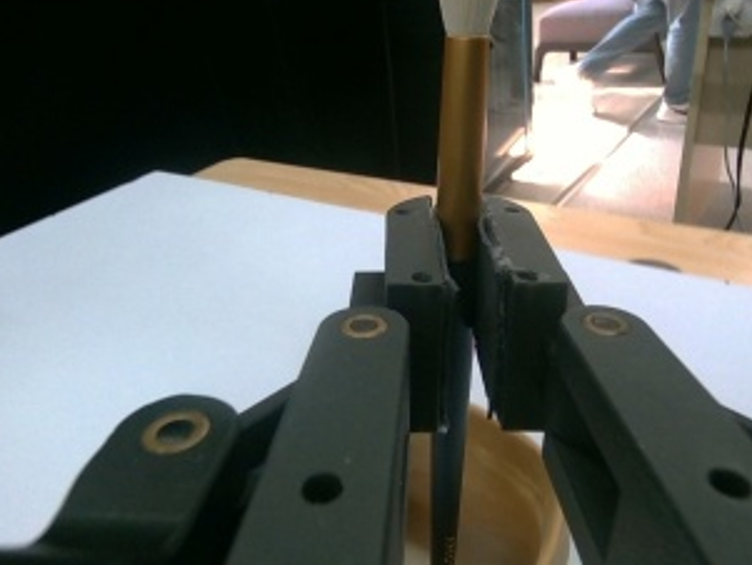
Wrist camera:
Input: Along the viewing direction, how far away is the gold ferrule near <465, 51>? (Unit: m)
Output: 0.098 metres
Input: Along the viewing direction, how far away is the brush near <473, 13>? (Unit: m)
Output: 0.096 metres
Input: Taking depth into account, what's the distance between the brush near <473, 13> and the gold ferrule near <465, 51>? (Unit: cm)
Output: 0.6 centimetres
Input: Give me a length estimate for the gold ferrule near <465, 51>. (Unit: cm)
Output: 4.0 centimetres
